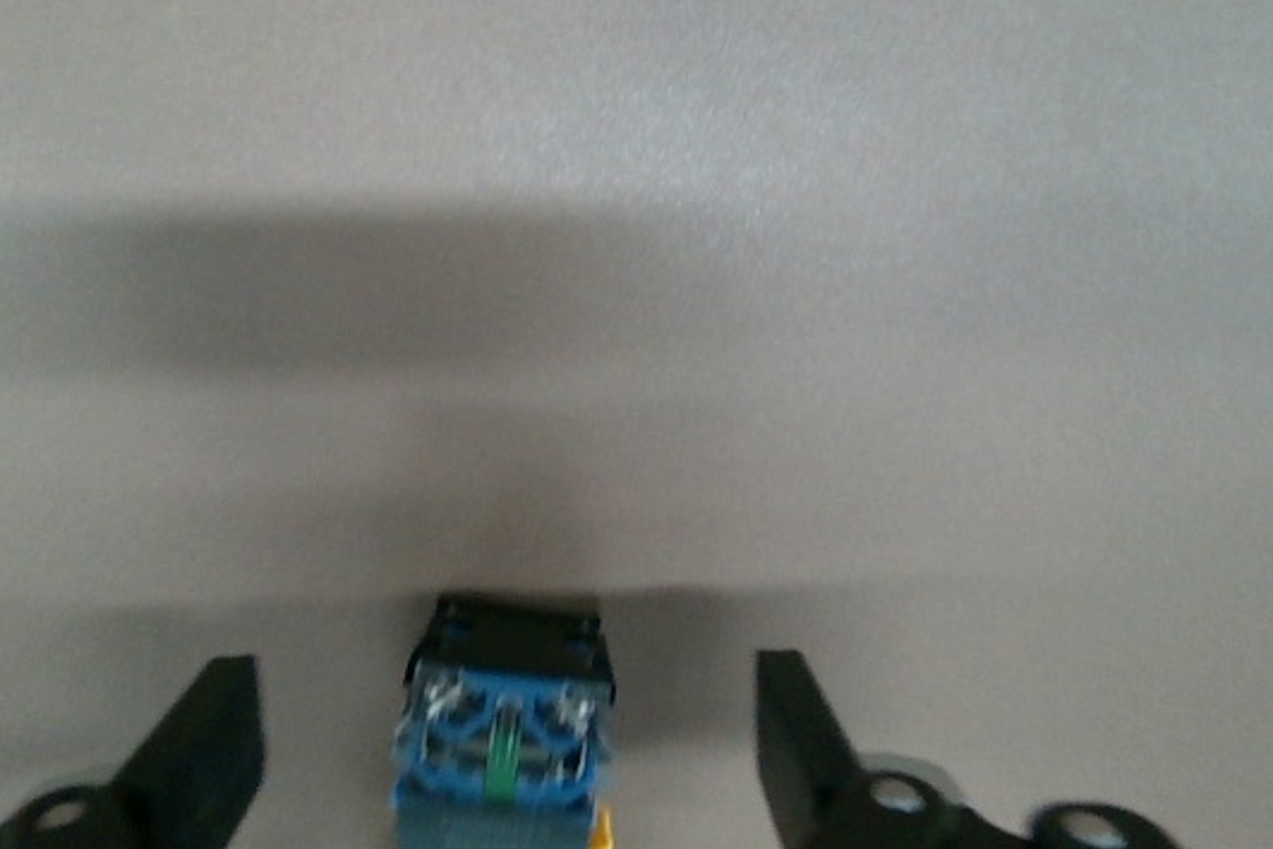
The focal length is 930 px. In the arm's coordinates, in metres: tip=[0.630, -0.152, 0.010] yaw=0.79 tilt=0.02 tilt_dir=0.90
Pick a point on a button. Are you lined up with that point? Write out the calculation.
Button: at (504, 768)
Where the gripper would land: (508, 677)
Gap right in the picture ~ 0.000 m
Gap up in the picture ~ -0.006 m
Picture right, in the arm's axes = (cos(yaw), sin(yaw)) = (cos(0.79), sin(0.79)) = (0.704, 0.710)
Picture up, in the arm's axes = (-sin(yaw), cos(yaw)) = (-0.710, 0.704)
Move = gap right * picture right + gap up * picture up = 0.000 * (0.704, 0.710) + (-0.006) * (-0.710, 0.704) = (0.004, -0.004) m
Goal = tip + move = (0.630, -0.152) + (0.004, -0.004) = (0.634, -0.156) m
Length of the move = sqrt(0.004**2 + (-0.004)**2) = 0.006 m
Lined up (within 0.02 m)? 0.006 < 0.02, so yes
